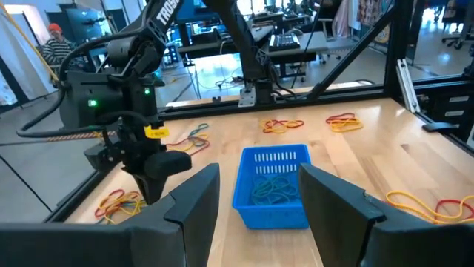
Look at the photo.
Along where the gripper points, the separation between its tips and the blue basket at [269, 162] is 30.2 centimeters.
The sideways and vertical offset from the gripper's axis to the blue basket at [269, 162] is 4.4 centimeters right and 14.1 centimeters down.
